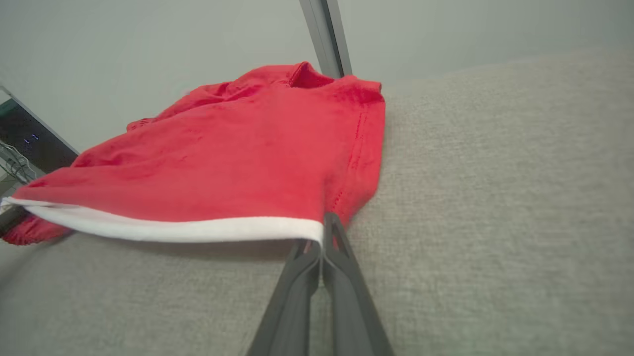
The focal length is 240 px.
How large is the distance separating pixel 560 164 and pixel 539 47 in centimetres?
49.2

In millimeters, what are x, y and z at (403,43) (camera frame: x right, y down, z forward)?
(168, -296, 461)

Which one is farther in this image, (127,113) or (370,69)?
(127,113)

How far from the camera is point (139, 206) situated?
6.26 inches

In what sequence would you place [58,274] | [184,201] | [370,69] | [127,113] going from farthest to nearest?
[127,113], [370,69], [58,274], [184,201]

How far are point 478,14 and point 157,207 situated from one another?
55.5 cm

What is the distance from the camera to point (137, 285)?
0.464ft

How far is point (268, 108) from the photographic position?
19.9 centimetres

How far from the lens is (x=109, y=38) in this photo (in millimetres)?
549

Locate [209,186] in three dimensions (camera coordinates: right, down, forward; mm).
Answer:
(-67, -7, 155)

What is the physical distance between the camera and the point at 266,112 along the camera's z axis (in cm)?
19.7

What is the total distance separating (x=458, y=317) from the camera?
3.21 inches

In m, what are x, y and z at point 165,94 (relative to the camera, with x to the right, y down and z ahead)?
(-0.397, -0.276, 0.640)

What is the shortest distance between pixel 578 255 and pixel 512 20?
514 mm

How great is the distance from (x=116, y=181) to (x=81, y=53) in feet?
2.24

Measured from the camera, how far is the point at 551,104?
143 millimetres

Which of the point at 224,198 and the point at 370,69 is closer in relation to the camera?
the point at 224,198

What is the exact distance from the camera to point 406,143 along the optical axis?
6.18 inches

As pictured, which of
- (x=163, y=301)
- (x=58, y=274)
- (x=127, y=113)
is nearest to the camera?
(x=163, y=301)

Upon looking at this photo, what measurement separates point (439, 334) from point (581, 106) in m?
0.16

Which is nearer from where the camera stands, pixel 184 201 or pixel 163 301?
pixel 163 301

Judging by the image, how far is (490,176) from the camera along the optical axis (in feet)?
0.39
